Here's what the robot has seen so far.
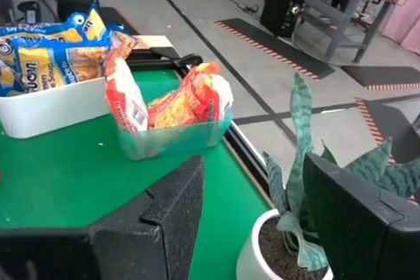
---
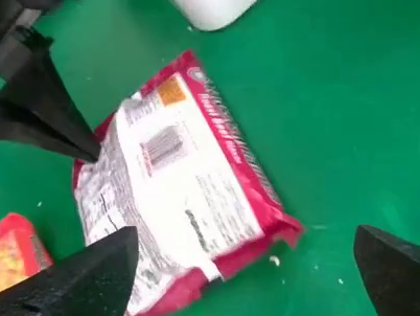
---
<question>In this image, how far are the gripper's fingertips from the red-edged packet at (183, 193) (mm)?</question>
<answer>72</answer>
